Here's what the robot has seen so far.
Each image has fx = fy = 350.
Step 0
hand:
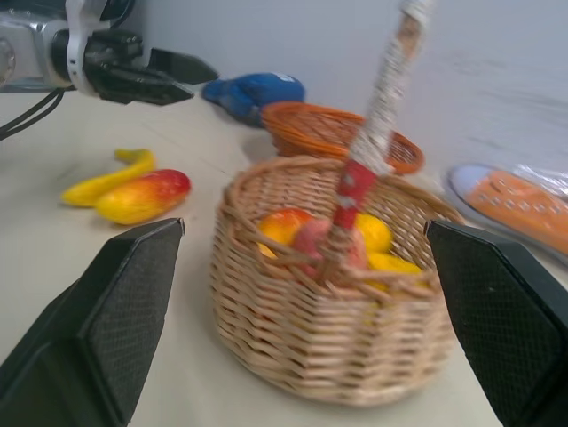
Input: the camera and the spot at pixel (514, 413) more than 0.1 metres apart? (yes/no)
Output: No
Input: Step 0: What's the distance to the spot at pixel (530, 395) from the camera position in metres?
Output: 0.060
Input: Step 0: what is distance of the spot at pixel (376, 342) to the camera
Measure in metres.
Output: 0.207
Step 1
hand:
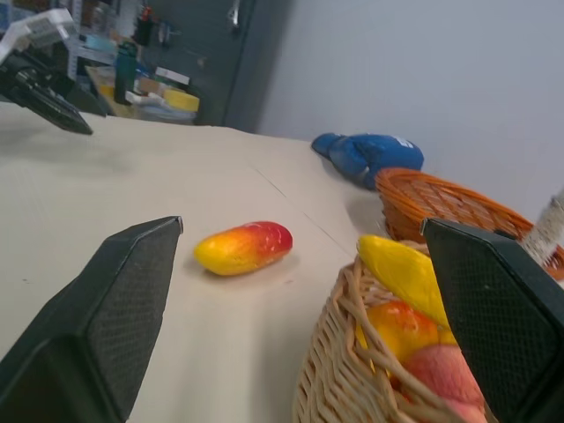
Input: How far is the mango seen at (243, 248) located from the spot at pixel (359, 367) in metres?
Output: 0.188
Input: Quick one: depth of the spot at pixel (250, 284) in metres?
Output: 0.341
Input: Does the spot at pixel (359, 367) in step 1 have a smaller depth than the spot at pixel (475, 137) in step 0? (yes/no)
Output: Yes
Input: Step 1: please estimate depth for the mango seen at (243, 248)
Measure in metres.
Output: 0.326
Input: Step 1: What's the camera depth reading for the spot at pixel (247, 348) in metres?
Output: 0.271
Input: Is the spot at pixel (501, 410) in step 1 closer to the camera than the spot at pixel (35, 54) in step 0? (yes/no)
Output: Yes
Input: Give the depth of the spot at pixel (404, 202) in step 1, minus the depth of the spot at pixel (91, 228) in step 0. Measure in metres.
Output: 0.121
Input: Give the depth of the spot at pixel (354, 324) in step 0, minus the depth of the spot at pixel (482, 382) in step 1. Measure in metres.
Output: 0.130
